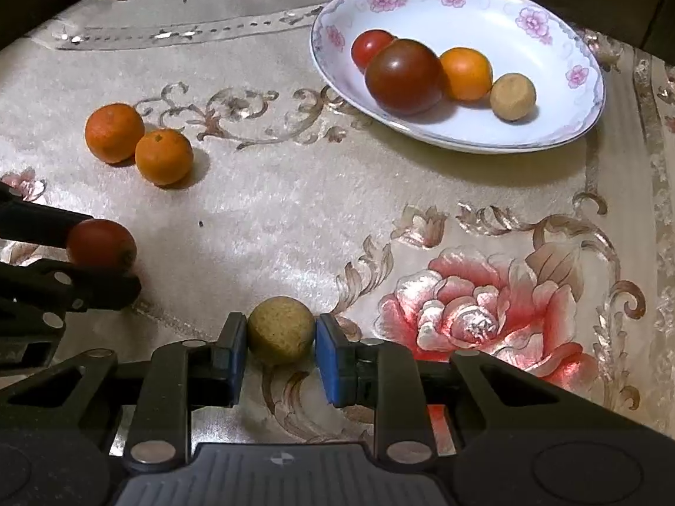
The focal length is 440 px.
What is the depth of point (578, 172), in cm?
20.2
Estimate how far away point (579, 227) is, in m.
0.184
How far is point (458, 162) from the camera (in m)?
0.217
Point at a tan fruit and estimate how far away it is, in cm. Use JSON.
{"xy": [281, 329], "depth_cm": 13.6}
